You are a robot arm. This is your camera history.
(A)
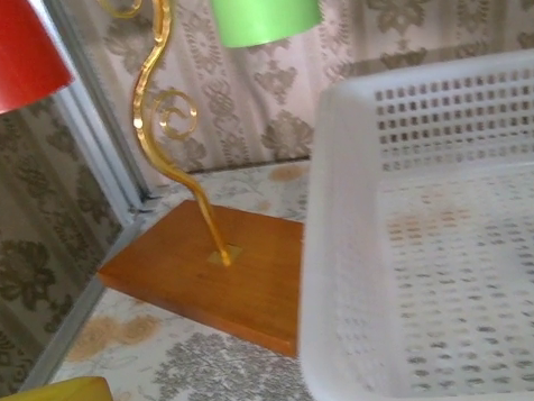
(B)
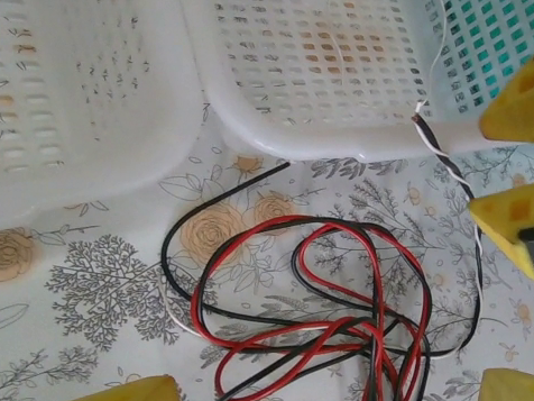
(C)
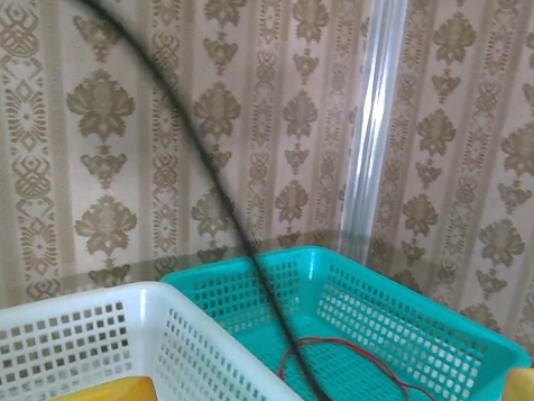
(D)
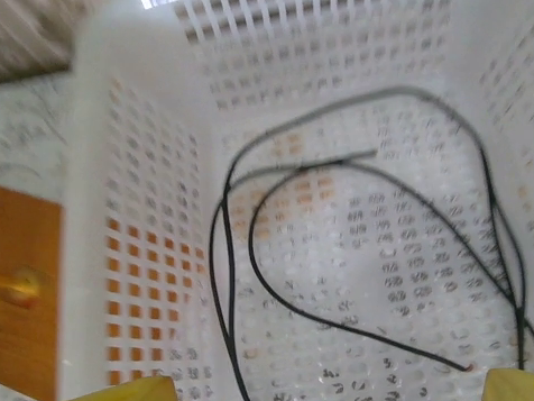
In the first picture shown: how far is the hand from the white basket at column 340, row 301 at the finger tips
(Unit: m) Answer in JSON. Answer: {"value_m": 0.123}
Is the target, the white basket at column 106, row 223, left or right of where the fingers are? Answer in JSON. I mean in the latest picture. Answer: {"value": "left"}
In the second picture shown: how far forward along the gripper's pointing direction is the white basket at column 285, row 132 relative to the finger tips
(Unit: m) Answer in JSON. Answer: {"value_m": 0.108}
